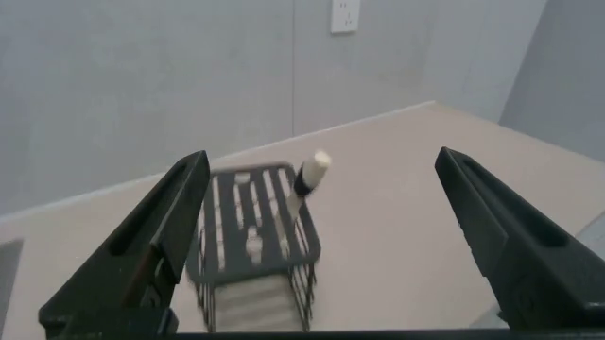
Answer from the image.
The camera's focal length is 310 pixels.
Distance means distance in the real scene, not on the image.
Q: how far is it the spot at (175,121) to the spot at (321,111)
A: 40.0 cm.
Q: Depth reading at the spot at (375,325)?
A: 42.1 cm.
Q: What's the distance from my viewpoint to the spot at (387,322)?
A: 42.8 cm.
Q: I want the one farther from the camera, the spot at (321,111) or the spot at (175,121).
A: The spot at (321,111).
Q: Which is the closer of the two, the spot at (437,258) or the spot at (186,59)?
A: The spot at (437,258).
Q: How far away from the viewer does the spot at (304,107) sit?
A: 85.1 cm.
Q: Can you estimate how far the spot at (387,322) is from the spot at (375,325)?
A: 1.9 cm.
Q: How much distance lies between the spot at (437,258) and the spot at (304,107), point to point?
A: 50.8 cm.
